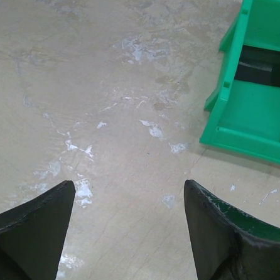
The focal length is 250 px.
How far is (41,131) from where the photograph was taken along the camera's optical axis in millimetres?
328

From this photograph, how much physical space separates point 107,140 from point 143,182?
0.239ft

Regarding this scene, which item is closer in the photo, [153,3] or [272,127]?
[272,127]

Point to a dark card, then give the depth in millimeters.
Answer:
(264, 63), 339 millimeters

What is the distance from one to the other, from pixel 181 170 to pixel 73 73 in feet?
0.655

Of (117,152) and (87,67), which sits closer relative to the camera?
(117,152)

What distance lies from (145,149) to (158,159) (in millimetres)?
20

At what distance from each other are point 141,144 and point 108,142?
43 millimetres

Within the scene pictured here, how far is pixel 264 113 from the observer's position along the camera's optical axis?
32.9cm

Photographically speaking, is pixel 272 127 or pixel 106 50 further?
pixel 106 50

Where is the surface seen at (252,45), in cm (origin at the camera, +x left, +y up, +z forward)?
(-16.0, 13.4, 34.5)

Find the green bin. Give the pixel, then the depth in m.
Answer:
(264, 117), 0.329 m

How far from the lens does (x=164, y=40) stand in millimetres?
350

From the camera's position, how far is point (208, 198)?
109 millimetres

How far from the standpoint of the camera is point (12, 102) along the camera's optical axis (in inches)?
13.20

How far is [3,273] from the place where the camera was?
0.069 m

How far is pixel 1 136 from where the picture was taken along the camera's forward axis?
327 millimetres

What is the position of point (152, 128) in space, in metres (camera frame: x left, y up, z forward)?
(-0.016, 0.015, 0.328)

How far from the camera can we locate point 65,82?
34.0cm
